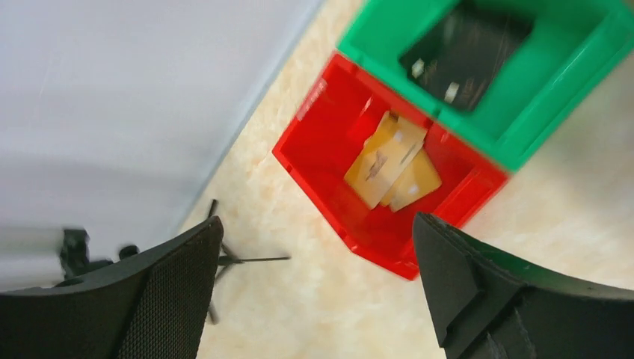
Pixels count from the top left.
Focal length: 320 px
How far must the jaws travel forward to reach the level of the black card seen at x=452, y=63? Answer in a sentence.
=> Ignoring sideways offset, the black card seen at x=452, y=63 is ahead of the fingertips along the gripper's pointing direction by 186 mm.
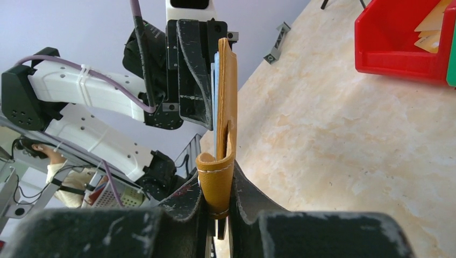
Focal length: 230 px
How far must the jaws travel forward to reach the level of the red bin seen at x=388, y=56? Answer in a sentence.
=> Ignoring sideways offset, the red bin seen at x=388, y=56 is ahead of the fingertips along the gripper's pointing direction by 161 mm.
